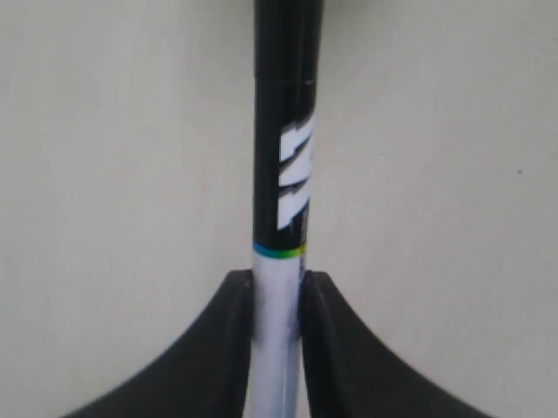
depth of the marker near x=284, y=157: 94 mm
measured distance the marker near x=284, y=157 to the spot at x=384, y=77: 87 mm
Euclidean the spot at x=402, y=179–the spot at x=330, y=212: 35 mm
farther item, the spot at x=384, y=77 vs the spot at x=330, y=212: The spot at x=330, y=212
the spot at x=384, y=60 distance from viewpoint: 160 mm
estimated depth of the spot at x=122, y=231: 224 mm
